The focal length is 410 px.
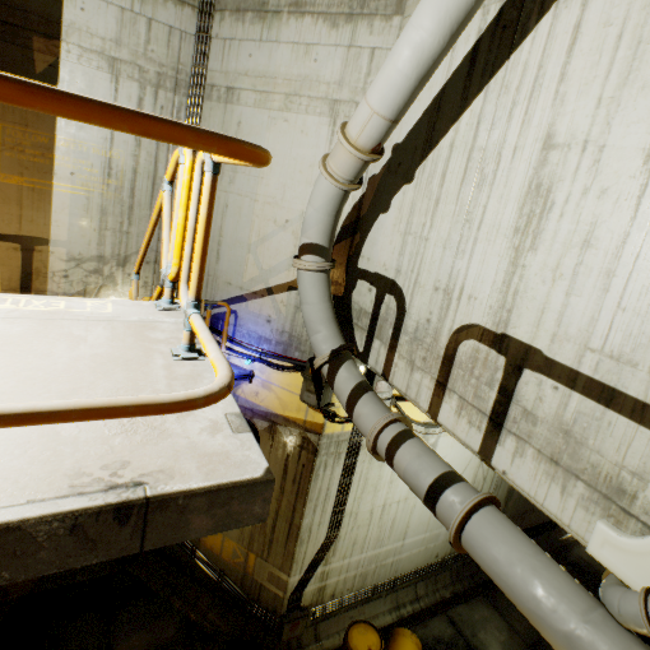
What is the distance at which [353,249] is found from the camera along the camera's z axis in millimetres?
6818

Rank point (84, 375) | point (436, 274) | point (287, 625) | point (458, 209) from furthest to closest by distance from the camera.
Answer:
point (287, 625)
point (436, 274)
point (458, 209)
point (84, 375)

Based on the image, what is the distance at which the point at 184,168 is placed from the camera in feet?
10.0

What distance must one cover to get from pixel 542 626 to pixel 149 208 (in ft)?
28.1

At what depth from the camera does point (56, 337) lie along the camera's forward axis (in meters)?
2.68

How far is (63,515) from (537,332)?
3875 millimetres

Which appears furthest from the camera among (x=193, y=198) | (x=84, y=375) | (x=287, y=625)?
(x=287, y=625)

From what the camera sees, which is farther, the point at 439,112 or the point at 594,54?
the point at 439,112

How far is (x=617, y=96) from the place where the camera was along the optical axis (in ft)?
10.6

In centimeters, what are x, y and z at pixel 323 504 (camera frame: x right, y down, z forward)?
(-1, 354, 849)

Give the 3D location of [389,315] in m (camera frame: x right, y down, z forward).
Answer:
(0.96, -0.16, 5.94)

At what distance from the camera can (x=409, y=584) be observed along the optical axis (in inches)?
437

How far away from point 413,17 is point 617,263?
295 cm

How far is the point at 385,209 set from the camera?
607 cm

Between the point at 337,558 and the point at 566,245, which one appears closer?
the point at 566,245

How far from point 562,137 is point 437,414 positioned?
334 cm

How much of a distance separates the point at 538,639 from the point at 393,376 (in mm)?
9868

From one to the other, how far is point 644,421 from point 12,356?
4.32 meters

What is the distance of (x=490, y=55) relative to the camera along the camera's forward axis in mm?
4385

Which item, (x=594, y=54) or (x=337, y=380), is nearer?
(x=594, y=54)

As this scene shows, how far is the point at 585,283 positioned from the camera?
3.50 m

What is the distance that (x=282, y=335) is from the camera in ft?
25.7

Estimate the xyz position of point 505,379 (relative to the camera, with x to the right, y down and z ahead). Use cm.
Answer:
(189, 55, 422)
